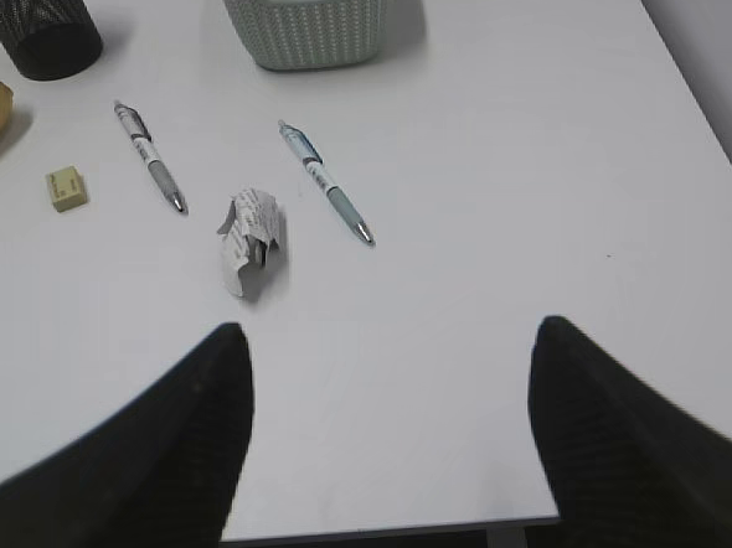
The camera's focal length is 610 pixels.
<question>In the left-right direction, how far is the pen at (295, 138) from the fingers?</question>
<answer>2.8 inches left</answer>
<question>For alignment with the yellow eraser at (67, 190), what lateral step should the arm take?</question>
<answer>9.1 inches left</answer>
<question>How far should the hand move laterally to line up with the basket at (304, 16)?</question>
<answer>2.5 inches left</answer>
<question>What is the distance between the camera and the yellow eraser at (67, 190)?</question>
<answer>~17.6 inches</answer>
<question>What's the distance from my viewpoint to the pen at (295, 138)?</question>
<answer>~18.9 inches</answer>
<question>Along the approach axis, how far is the basket at (304, 16) ahead of the jaws?</question>
<answer>~16.5 inches</answer>
<question>Wrist camera view: which way, up or down, to aim the gripper at the basket at (304, 16)?</question>
<answer>up</answer>
